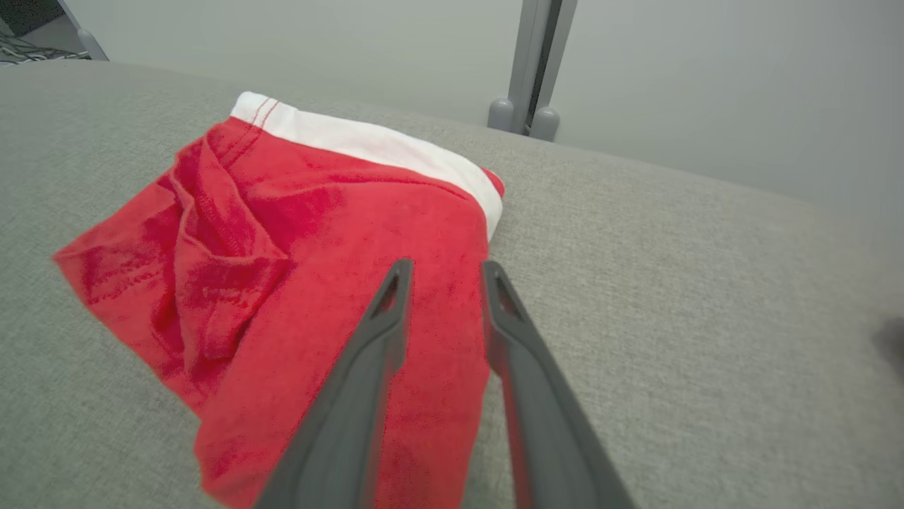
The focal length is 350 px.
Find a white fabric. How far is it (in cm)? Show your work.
Pixel: (362, 140)
Endpoints: (256, 93), (502, 209)
Size in the image = sqrt((502 - 256)**2 + (209 - 93)**2) = 272 px
Real size ~ 15.2 cm
Depth = focal length * real size / size in the image = 350 * 15.2 / 272 = 19.6 cm
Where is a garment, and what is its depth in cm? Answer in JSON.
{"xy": [227, 274], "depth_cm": 11.8}
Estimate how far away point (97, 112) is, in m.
0.283
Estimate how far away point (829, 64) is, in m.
0.365
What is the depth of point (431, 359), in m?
0.116
